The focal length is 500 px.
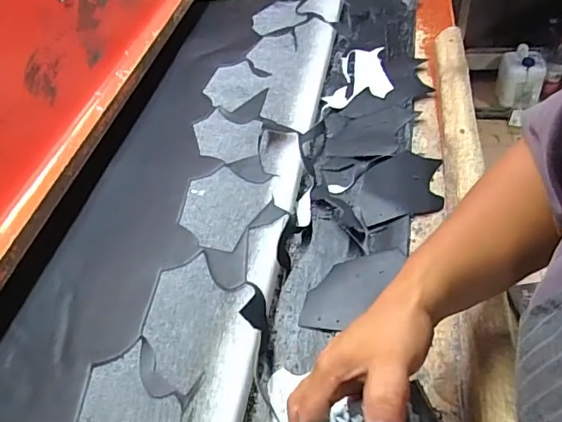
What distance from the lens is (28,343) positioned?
0.50m

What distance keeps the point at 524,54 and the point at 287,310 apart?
2.02 meters

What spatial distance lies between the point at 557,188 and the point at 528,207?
0.03 metres

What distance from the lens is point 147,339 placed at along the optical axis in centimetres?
49.3

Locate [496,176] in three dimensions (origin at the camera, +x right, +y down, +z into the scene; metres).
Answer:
(0.177, -0.029, 0.402)

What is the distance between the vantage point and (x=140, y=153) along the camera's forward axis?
0.70 metres

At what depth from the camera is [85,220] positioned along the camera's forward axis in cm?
62.6

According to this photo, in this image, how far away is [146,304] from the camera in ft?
1.71

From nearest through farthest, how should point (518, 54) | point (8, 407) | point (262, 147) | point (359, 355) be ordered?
point (359, 355)
point (8, 407)
point (262, 147)
point (518, 54)

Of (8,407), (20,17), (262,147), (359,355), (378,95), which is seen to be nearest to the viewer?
(359,355)

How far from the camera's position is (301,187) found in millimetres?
666

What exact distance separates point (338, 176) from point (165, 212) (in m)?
0.23

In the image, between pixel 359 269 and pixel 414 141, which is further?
pixel 414 141

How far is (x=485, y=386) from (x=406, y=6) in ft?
2.46

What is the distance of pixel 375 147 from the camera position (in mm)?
690

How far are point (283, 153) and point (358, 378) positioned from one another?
38.9cm

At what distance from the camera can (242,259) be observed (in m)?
0.55

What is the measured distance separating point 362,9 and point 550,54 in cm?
140.3

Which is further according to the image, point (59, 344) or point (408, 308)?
point (59, 344)

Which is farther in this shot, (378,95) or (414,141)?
(378,95)

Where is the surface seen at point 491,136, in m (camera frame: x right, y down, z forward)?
(0.904, -0.318, 2.106)

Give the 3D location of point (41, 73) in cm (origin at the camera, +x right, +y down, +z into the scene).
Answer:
(-26.8, -15.4, 57.2)

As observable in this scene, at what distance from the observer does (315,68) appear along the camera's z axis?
2.658ft
